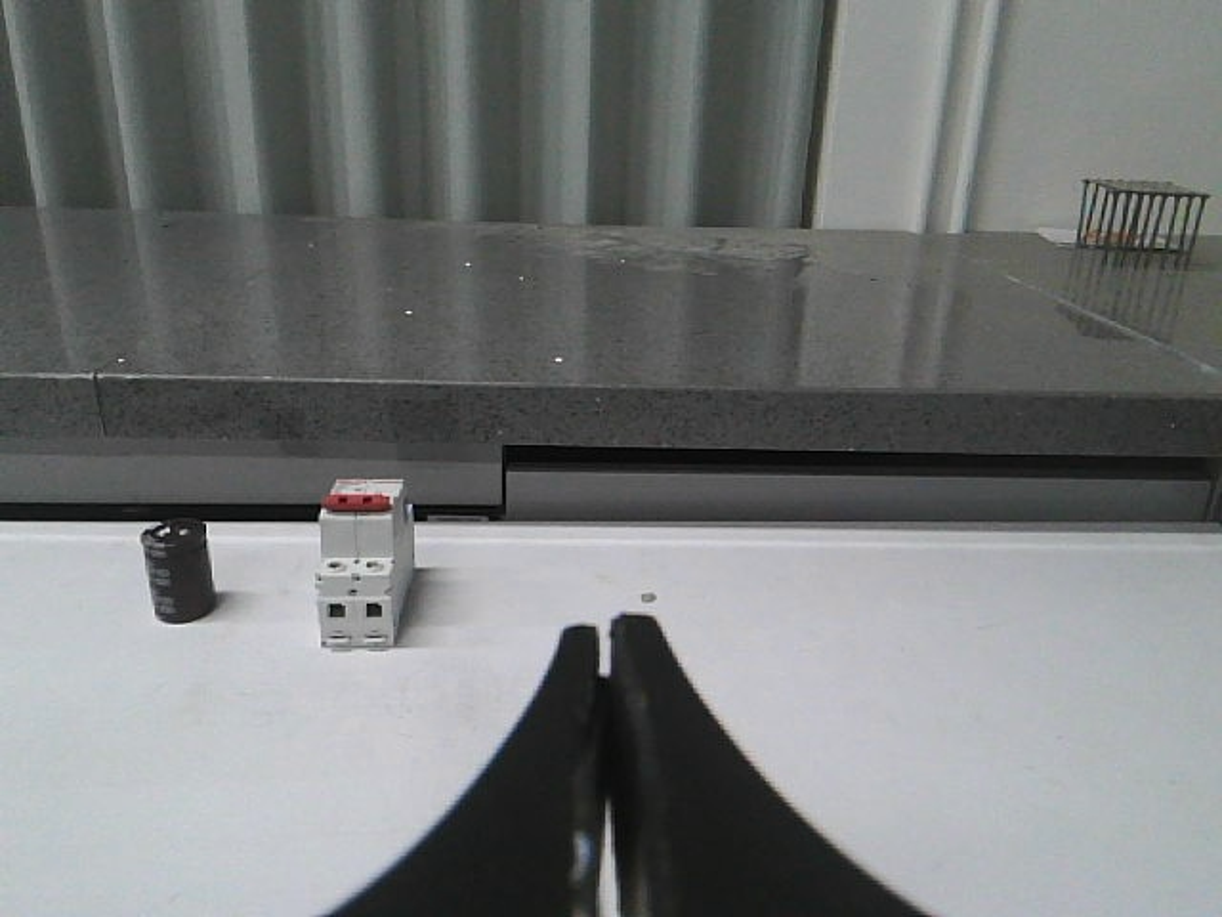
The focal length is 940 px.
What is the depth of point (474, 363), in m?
0.582
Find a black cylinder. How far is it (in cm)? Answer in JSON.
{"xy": [176, 545], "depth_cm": 46.8}
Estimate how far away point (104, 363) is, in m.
0.551
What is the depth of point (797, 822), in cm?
7.3
